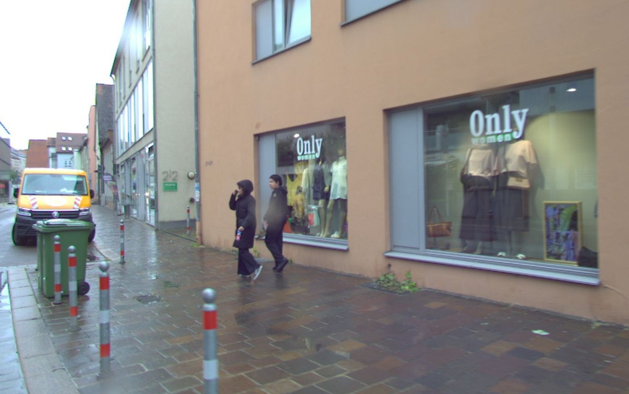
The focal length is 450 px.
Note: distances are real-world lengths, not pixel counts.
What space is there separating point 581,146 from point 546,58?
1288 millimetres

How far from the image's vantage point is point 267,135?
32.0 feet

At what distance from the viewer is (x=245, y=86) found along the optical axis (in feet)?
33.3

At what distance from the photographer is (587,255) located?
208 inches

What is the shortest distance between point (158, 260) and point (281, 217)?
9430 mm

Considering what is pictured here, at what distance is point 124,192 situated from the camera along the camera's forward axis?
2743 centimetres

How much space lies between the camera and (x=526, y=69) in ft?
17.3

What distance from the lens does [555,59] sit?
5.02 meters

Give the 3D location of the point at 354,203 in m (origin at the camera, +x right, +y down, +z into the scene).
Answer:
(0.68, 0.11, 7.57)

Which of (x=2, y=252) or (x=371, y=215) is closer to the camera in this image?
(x=371, y=215)

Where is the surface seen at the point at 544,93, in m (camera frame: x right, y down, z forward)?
(2.98, -1.30, 5.81)

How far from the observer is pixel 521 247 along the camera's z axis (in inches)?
248

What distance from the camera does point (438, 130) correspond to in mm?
7012

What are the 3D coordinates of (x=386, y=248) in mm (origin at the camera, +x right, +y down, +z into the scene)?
(1127, 775, 7066)

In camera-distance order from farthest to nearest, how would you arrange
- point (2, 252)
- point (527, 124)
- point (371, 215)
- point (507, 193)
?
point (2, 252) > point (371, 215) > point (507, 193) > point (527, 124)

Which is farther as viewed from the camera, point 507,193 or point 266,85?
point 266,85

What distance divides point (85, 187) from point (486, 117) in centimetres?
1264

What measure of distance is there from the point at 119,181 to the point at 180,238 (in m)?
18.8

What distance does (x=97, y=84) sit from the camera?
47.3m

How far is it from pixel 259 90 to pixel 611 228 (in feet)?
22.7

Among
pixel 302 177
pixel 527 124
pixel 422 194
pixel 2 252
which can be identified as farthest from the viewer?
pixel 2 252

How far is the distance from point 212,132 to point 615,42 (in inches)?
350

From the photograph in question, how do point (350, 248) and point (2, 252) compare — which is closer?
point (350, 248)
